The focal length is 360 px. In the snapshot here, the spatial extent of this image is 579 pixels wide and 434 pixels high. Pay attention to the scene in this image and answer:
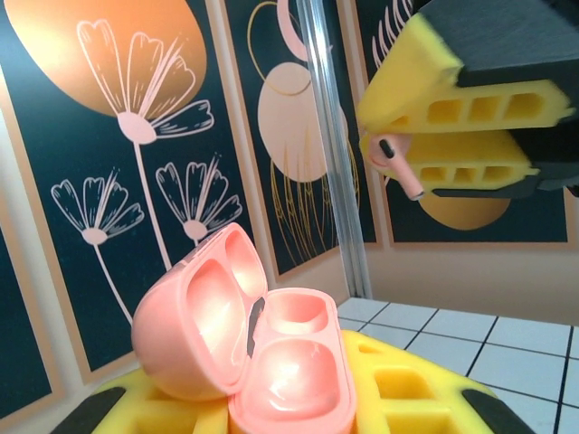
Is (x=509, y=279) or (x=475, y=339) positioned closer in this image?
(x=475, y=339)

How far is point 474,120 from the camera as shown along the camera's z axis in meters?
0.118

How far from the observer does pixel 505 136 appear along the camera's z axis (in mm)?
141

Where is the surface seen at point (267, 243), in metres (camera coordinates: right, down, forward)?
(-0.038, 0.046, 0.676)

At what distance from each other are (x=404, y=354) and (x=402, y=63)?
9.6cm

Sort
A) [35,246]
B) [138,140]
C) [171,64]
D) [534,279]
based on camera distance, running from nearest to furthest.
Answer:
[35,246], [138,140], [171,64], [534,279]

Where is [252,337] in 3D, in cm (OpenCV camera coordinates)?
(-0.7, 2.5, 7.5)

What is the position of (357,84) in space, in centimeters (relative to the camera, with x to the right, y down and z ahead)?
(14.9, -28.7, 76.0)

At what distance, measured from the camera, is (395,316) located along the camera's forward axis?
68.1cm

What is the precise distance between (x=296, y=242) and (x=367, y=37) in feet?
1.448

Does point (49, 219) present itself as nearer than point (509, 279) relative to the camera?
Yes

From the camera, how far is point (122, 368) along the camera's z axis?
471 mm

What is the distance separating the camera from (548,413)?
0.388 metres

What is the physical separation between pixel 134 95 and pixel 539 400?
64.1cm

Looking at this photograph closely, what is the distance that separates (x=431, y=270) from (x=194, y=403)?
75.9 cm

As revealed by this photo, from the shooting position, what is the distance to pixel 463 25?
11.2 centimetres

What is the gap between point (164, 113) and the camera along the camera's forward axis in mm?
532

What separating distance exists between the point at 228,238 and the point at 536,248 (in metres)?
0.687

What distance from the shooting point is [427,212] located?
0.728m

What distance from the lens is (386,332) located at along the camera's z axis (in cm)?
62.6

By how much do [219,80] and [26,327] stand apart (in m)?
0.452

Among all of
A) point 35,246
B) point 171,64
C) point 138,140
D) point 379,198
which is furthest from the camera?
point 379,198

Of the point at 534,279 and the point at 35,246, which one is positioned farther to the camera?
the point at 534,279
